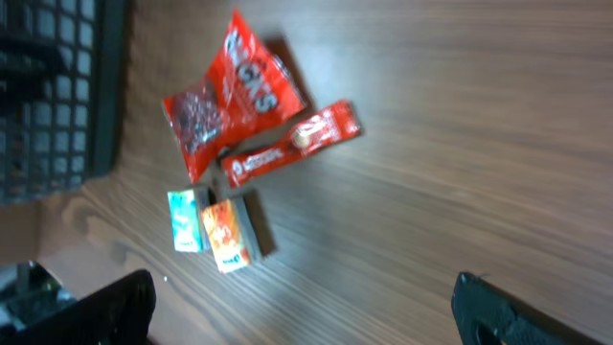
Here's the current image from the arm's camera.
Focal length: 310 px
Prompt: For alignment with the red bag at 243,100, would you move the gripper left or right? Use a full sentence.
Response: For alignment with the red bag at 243,100, the direction of travel is left.

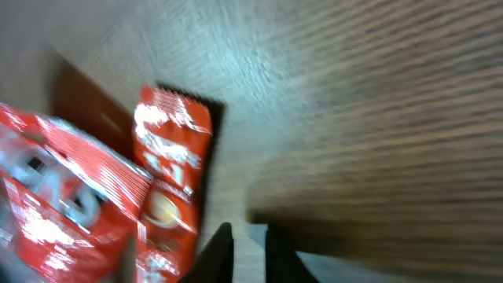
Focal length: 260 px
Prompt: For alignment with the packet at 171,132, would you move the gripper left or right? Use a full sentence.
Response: For alignment with the packet at 171,132, the direction of travel is left.

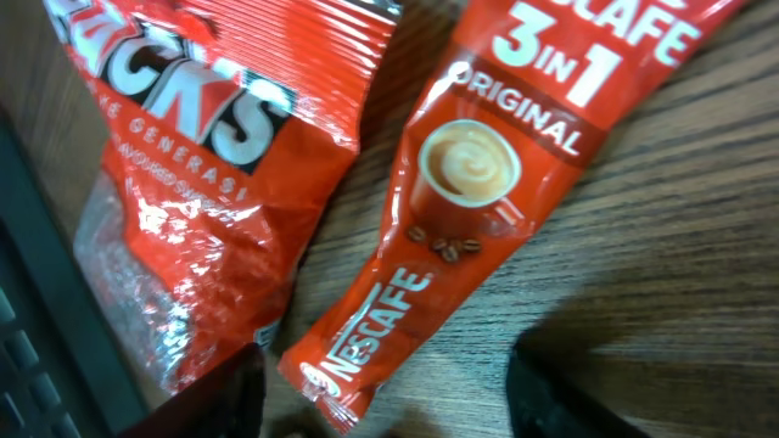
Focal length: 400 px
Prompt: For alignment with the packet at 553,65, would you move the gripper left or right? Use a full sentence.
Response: For alignment with the packet at 553,65, the direction of travel is right.

